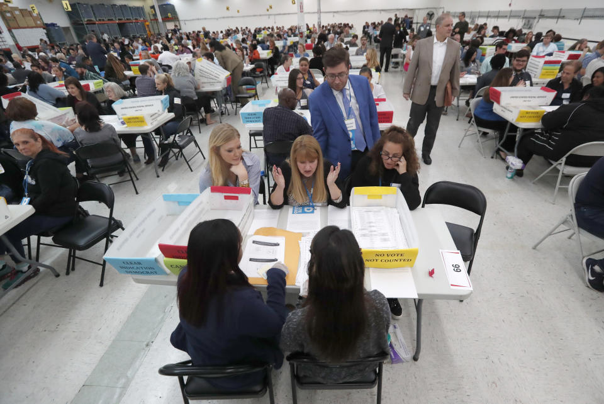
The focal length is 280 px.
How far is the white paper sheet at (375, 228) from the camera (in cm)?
166.8
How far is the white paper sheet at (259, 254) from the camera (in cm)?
158.8
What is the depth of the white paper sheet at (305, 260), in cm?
153.2
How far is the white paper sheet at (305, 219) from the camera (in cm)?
188.4
